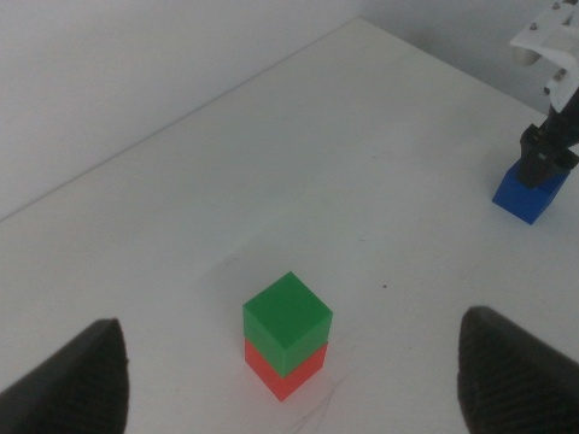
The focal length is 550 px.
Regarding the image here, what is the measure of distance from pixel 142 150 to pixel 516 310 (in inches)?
19.04

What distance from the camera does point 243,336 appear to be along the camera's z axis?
54.2cm

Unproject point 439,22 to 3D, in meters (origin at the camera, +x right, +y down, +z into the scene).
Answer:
(0.250, -0.324, 0.919)

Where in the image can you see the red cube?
(273, 375)

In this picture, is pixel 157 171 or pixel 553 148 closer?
pixel 553 148

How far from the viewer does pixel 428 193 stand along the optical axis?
67.1 centimetres

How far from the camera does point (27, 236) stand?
61.6 centimetres

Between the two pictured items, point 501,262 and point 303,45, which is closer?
point 501,262

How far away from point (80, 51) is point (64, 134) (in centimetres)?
9.6

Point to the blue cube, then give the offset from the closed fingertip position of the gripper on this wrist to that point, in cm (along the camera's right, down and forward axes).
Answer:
(522, 194), offset (25.4, -5.6, 48.8)

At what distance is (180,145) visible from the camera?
0.723m

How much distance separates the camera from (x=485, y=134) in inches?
29.08

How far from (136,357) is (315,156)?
0.345 metres

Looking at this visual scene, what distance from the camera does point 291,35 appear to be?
2.608ft

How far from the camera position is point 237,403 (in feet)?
1.623

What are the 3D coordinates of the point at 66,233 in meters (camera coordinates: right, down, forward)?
(-0.255, 0.019, 0.623)

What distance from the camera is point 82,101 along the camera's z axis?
598 millimetres

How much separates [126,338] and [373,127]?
0.431 metres

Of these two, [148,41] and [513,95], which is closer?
[148,41]
